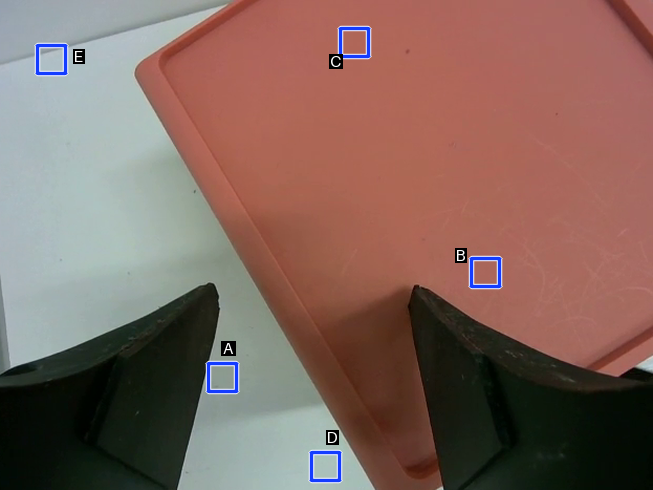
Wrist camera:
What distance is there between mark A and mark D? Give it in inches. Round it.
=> Around 4 inches.
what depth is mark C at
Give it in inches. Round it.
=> That's 6 inches.
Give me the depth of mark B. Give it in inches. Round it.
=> Estimated at 6 inches.
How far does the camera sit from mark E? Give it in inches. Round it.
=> About 13 inches from the camera.
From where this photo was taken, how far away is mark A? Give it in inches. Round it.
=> Estimated at 12 inches.
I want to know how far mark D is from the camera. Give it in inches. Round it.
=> It's roughly 11 inches from the lens.
